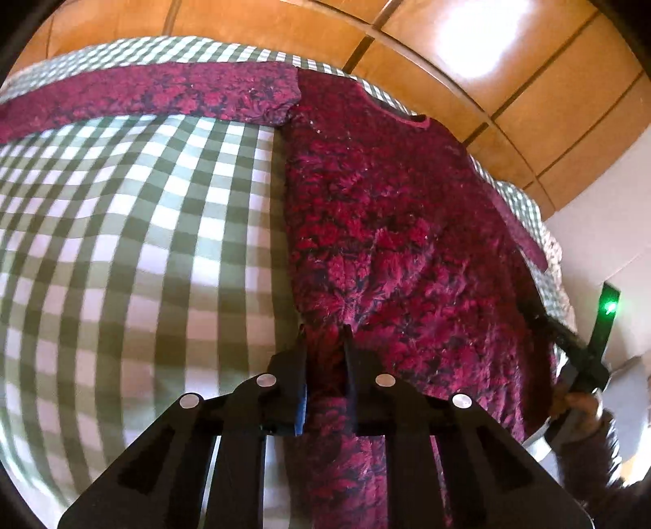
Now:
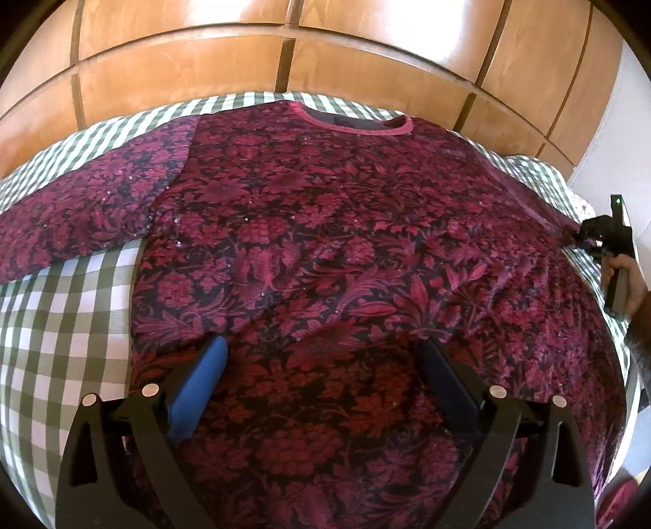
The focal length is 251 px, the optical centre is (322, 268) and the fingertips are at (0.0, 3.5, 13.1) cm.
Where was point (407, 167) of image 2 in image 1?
[424, 151]
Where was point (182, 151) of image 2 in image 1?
[296, 87]
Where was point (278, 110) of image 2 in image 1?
[348, 85]
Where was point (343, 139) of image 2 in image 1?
[388, 120]
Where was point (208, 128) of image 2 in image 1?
[307, 79]
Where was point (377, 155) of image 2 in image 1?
[407, 136]
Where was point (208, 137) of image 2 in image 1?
[308, 85]
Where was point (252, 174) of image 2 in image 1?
[343, 121]
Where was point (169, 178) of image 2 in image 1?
[296, 99]
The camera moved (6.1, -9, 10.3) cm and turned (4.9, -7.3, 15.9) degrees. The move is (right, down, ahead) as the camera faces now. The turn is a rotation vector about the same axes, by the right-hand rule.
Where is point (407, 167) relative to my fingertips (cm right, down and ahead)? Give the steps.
In image 1: (424, 151)
Lens distortion: too large to triangulate
Depth by eye ~ 20.1 cm
Right of the camera ~ 7.5 cm
Down from the camera ~ -8.9 cm
Offset = (right, down, depth) - fingertips = (7.5, -8.9, 20.1) - (0.0, 3.5, 13.1) = (7.5, -12.4, 7.0) cm
Between the fingers? no
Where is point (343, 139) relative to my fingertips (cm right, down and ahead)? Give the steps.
In image 1: (388, 120)
Lens distortion: too large to triangulate
Depth by eye ~ 21.4 cm
Right of the camera ~ 1.9 cm
Down from the camera ~ -12.2 cm
Offset = (right, down, depth) - fingertips = (1.9, -12.2, 21.4) - (0.0, 3.5, 13.1) = (1.9, -15.7, 8.3) cm
Between the fingers? no
